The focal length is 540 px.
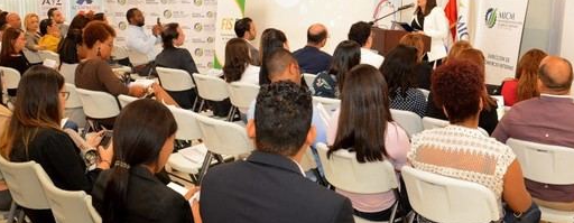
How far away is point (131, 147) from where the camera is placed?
1812mm

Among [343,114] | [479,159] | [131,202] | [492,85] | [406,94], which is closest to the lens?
[131,202]

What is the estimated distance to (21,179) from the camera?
2301 mm

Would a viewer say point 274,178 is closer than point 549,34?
Yes

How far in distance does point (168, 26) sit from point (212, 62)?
13.6 feet

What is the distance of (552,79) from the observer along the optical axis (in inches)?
112

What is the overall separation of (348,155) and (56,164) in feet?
4.33

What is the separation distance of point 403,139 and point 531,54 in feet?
5.97

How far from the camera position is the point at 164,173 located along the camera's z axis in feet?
7.73

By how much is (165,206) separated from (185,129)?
1.87 m

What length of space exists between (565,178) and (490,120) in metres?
0.79

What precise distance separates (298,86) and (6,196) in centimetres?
196

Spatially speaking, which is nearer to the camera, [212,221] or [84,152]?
[212,221]

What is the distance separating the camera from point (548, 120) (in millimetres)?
2836

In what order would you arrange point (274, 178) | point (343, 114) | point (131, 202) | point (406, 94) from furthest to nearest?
point (406, 94) → point (343, 114) → point (131, 202) → point (274, 178)

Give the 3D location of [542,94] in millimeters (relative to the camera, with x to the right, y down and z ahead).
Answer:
(1357, -89, 2894)

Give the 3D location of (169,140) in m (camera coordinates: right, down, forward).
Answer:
(-0.41, 0.10, 1.92)

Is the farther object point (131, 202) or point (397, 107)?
point (397, 107)

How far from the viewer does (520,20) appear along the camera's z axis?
19.7 feet

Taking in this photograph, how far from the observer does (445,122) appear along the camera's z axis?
3.25 m

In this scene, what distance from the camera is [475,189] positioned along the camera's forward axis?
2055 mm

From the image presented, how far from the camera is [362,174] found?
2596 mm

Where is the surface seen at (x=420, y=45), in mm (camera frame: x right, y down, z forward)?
(1178, -582, 4784)
